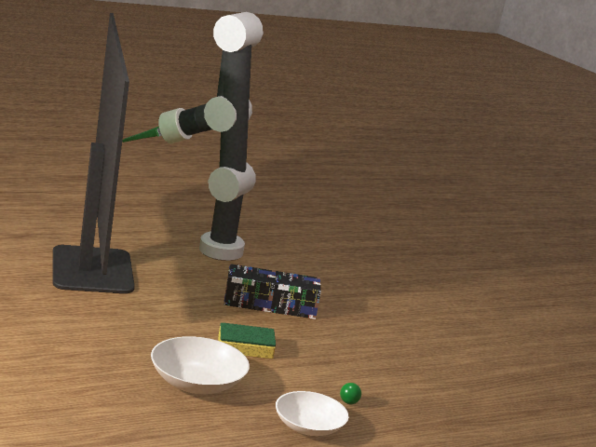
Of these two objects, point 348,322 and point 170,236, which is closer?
point 348,322

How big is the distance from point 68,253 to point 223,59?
55.0 centimetres

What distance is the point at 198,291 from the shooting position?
2363 millimetres

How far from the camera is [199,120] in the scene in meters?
2.498

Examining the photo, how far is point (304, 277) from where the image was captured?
2366 millimetres

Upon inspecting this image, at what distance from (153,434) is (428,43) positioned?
4.266 meters

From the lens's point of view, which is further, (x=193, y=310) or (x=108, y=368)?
(x=193, y=310)

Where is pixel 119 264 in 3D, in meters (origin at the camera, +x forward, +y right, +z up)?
(2.400, -0.391, -0.091)

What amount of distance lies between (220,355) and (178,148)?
4.439 ft

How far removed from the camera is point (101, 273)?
7.686 ft

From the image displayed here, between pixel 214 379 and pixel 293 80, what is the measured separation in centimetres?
255.9

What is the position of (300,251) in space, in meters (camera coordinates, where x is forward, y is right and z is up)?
(2.681, 0.006, -0.069)

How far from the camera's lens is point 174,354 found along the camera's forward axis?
6.668ft

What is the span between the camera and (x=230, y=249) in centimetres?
253.7

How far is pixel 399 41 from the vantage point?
5670mm

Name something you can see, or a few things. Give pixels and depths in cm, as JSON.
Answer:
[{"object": "ball", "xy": [350, 393], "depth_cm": 199.2}]

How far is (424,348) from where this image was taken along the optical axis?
7.508 ft

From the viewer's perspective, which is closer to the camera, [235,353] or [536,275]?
[235,353]
